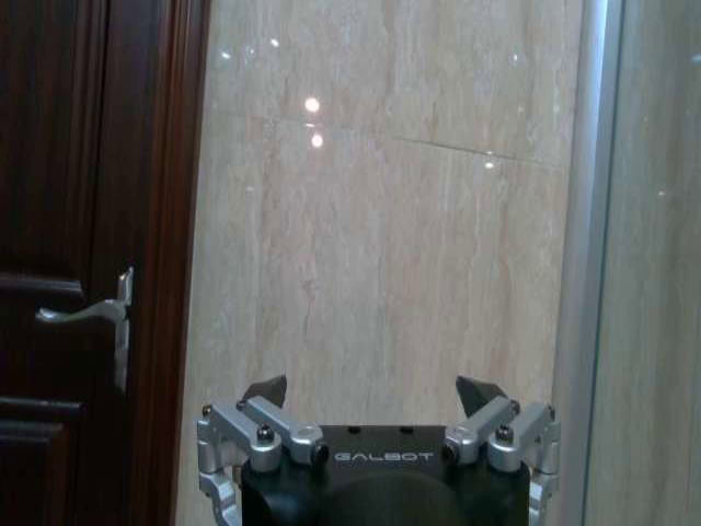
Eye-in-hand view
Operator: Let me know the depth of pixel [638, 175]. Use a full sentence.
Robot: The range from the camera to pixel [638, 175] is 47.3 cm.
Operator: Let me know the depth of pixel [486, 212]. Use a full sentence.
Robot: The range from the camera to pixel [486, 212] is 48.7 cm.
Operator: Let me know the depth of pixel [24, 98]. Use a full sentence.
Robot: The range from the camera to pixel [24, 98] is 53.1 cm.
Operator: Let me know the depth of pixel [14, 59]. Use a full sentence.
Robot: The range from the camera to pixel [14, 59] is 52.9 cm.
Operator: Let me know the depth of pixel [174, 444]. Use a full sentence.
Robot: The range from the camera to pixel [174, 444] is 44.0 cm.
